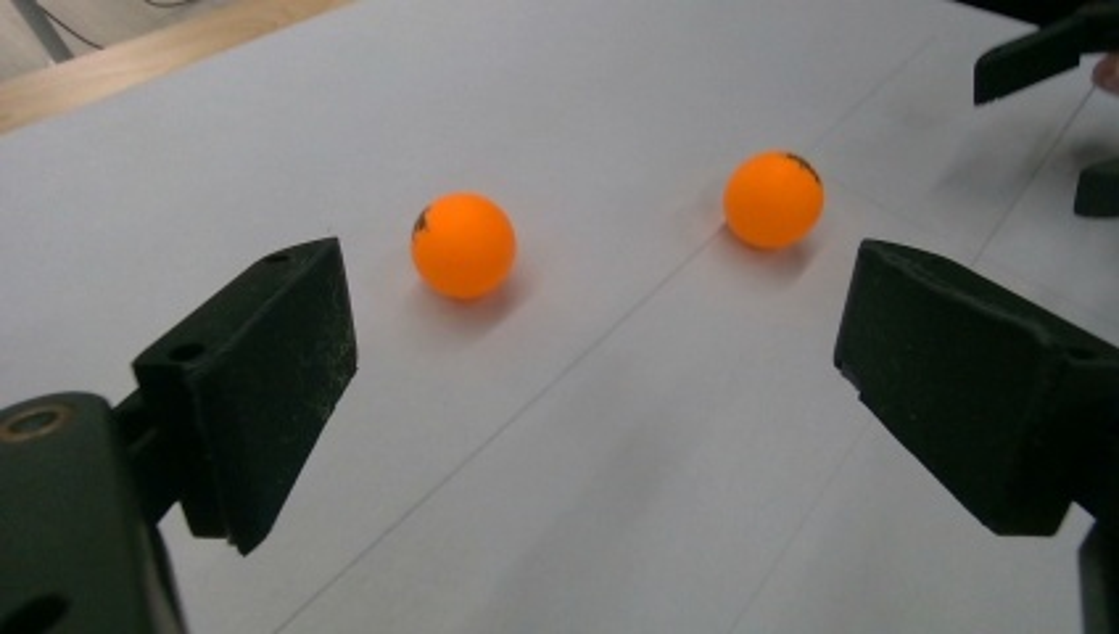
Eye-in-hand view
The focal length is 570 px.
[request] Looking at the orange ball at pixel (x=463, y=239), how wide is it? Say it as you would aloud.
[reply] four centimetres
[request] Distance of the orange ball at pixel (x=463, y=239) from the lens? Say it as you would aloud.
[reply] twenty centimetres
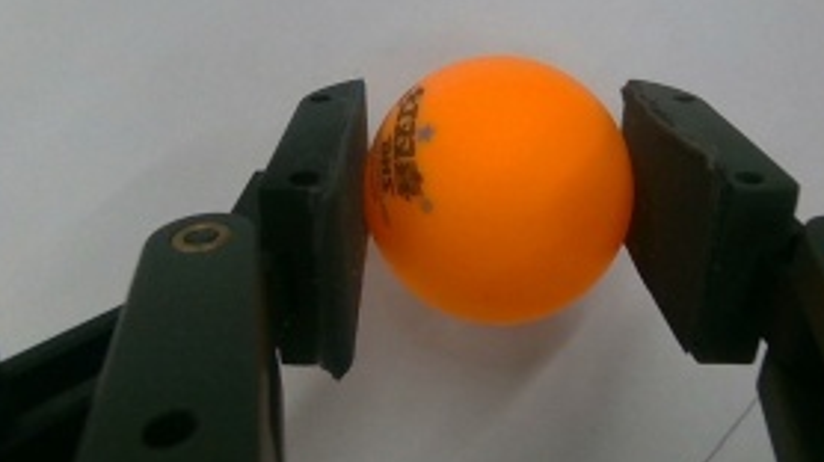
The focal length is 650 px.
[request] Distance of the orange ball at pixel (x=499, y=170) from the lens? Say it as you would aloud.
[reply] eight centimetres
